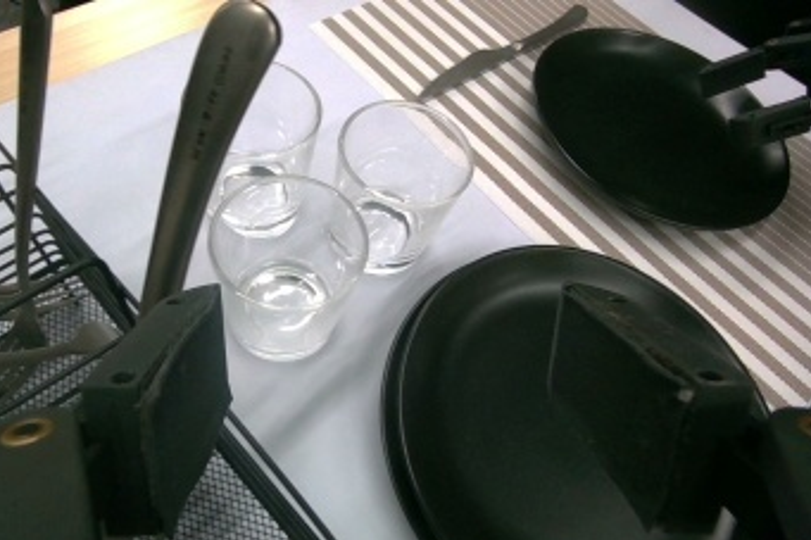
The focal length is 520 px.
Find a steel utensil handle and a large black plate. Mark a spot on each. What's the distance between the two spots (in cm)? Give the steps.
Steel utensil handle: pixel (241, 41), depth ~ 11.7 cm
Large black plate: pixel (636, 124), depth ~ 42.5 cm
Difference across the image ~ 27.8 cm
Depth difference = 42.5 - 11.7 = 30.8 cm
Total distance = sqrt(difference across the image**2 + depth difference**2) = sqrt(27.8**2 + 30.8**2) = 41.5 cm
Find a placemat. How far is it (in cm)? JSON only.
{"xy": [757, 274], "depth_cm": 37.9}
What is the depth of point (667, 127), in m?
0.43
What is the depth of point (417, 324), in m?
0.28
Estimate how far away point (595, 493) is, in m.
0.27
